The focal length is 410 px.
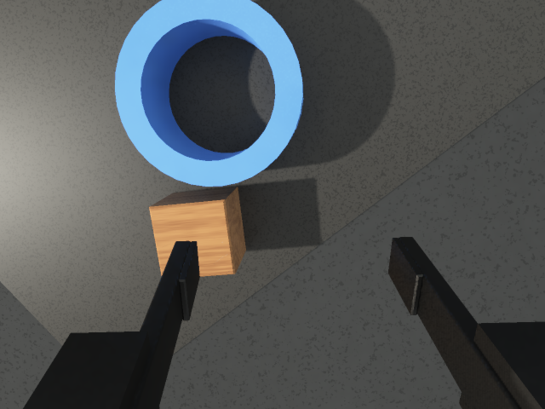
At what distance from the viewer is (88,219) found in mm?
300

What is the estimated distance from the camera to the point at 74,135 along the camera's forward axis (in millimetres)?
287

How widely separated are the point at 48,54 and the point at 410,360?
0.34 m

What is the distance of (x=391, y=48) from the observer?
0.26 meters

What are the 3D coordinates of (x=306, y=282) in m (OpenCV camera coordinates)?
(0.025, 0.057, 0.298)

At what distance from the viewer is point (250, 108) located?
0.27 meters

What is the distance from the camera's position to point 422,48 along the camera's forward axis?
0.839ft

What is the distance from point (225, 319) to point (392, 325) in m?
0.12

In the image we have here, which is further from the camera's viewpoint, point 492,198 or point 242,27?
point 492,198

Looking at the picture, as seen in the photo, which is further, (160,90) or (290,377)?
(290,377)

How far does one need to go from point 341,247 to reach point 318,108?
98 mm

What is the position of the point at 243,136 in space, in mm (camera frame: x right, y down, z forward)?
(-19, -46, 277)

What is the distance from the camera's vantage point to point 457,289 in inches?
11.39

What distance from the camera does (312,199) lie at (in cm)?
28.3

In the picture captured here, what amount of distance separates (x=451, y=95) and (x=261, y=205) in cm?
14.4

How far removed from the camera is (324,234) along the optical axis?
287 millimetres

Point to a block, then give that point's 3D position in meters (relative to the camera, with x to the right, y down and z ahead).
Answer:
(203, 226), at (-0.041, 0.013, 0.244)

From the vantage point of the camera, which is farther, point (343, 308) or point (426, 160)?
point (343, 308)
